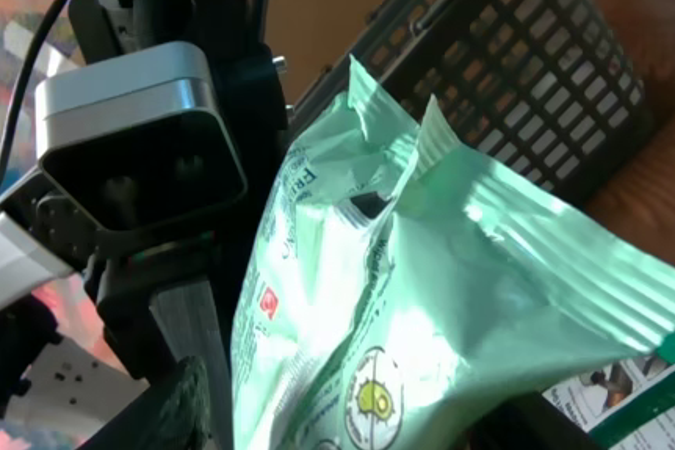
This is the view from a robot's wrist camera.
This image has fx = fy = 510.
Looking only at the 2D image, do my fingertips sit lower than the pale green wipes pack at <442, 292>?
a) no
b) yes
b) yes
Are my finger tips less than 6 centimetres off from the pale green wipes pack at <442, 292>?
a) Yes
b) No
a) Yes
